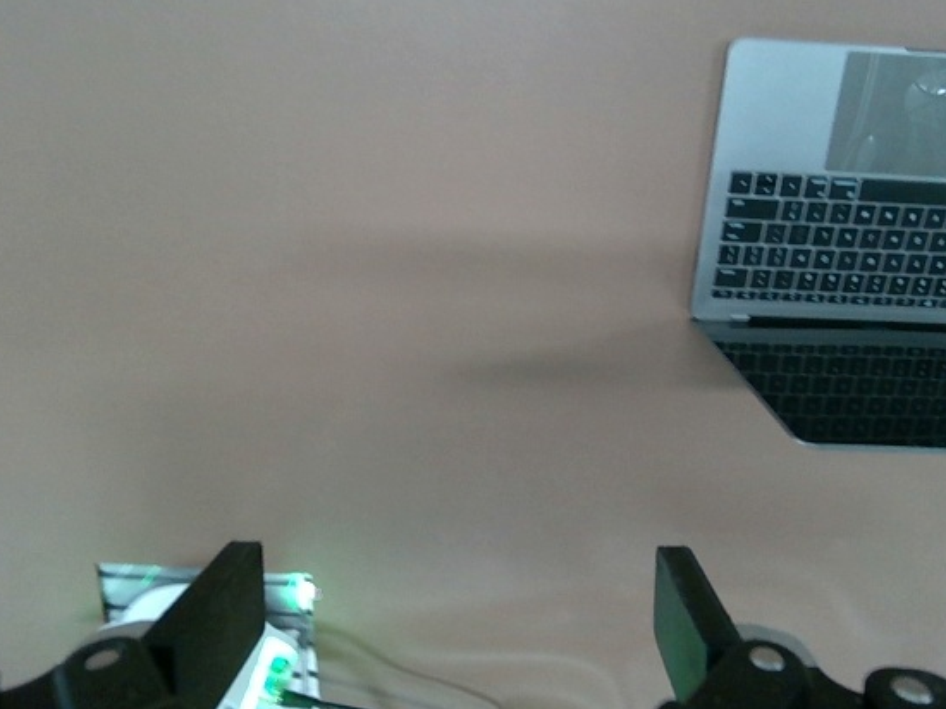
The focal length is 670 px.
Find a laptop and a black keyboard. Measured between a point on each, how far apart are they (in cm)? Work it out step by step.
Laptop: at (871, 277), depth ≈ 52.6 cm
Black keyboard: at (840, 240), depth ≈ 51.4 cm
Difference across the image ≈ 4.2 cm
Depth difference = 52.6 - 51.4 = 1.2 cm
Total distance = √(difference across the image² + depth difference²) = √(4.2² + 1.2²) = 4.4 cm
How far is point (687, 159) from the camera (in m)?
0.494
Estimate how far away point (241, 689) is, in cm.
56.8
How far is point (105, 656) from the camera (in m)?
0.103
